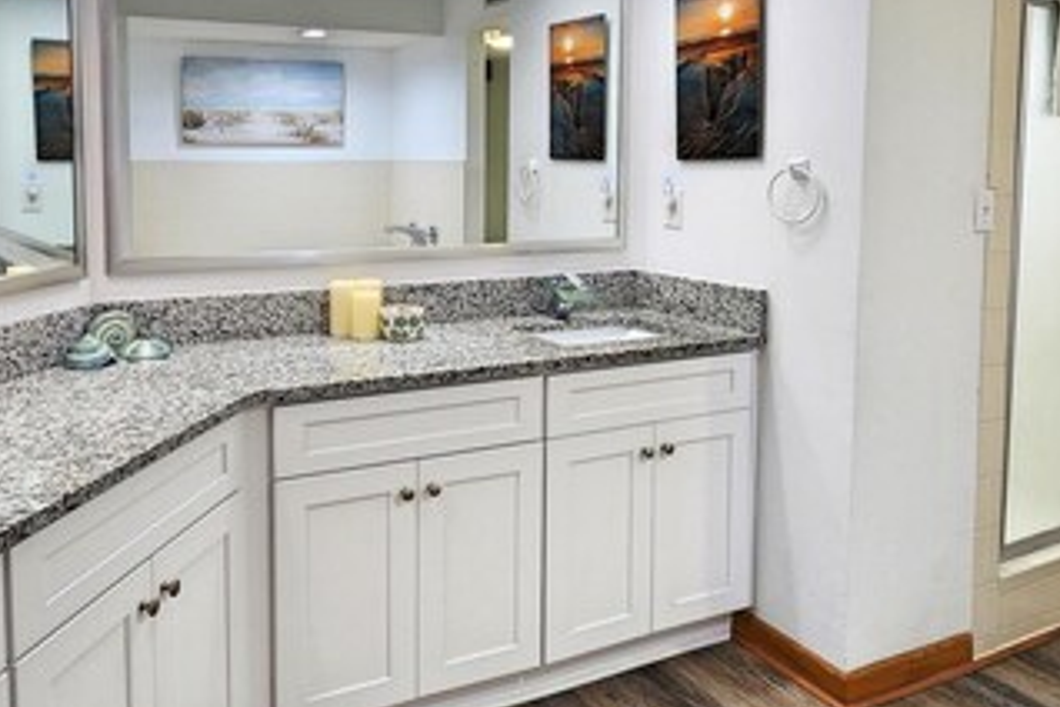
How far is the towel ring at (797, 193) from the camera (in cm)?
232.6
